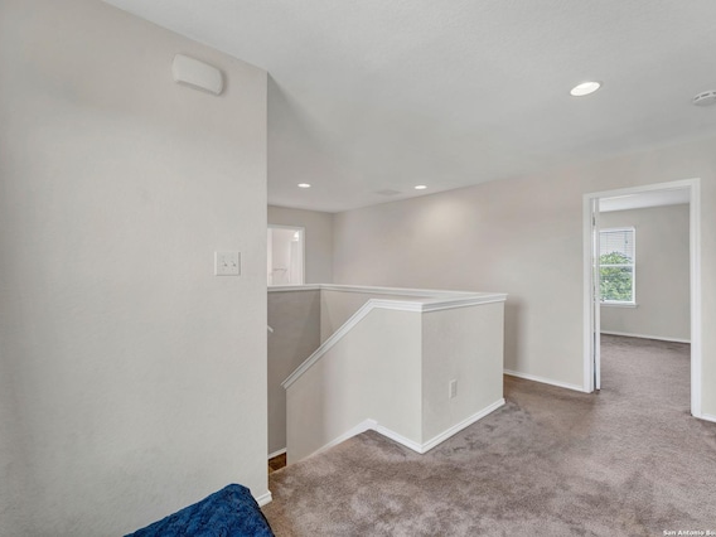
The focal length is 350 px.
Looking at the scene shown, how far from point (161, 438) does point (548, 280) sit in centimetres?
365

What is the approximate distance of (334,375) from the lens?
3013mm

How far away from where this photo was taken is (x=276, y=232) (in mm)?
7693

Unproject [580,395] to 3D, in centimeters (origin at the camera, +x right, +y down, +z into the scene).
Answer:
(215, 122, 332)

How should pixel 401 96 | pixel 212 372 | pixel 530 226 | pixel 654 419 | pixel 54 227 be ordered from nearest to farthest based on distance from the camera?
pixel 54 227, pixel 212 372, pixel 401 96, pixel 654 419, pixel 530 226

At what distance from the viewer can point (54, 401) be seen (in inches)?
51.7

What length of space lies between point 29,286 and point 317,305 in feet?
10.8

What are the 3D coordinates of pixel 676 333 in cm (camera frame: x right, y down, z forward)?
(533, 109, 571)

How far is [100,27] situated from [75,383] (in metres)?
1.39

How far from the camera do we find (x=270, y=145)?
3000 millimetres

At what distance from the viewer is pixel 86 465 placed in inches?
54.3

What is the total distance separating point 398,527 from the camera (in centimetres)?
165

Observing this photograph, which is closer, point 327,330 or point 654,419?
point 654,419

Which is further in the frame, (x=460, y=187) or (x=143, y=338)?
(x=460, y=187)

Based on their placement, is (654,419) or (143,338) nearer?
(143,338)

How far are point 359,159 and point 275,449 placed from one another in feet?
11.3

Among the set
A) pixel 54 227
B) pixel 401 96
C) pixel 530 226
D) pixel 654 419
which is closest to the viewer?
pixel 54 227

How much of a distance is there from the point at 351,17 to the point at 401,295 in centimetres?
276

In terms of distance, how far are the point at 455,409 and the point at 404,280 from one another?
2.85 metres

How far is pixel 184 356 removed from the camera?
1.60 m

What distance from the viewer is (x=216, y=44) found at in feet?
5.42

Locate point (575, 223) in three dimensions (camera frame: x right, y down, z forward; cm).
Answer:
(220, -45, 348)

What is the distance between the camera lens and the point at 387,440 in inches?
97.7
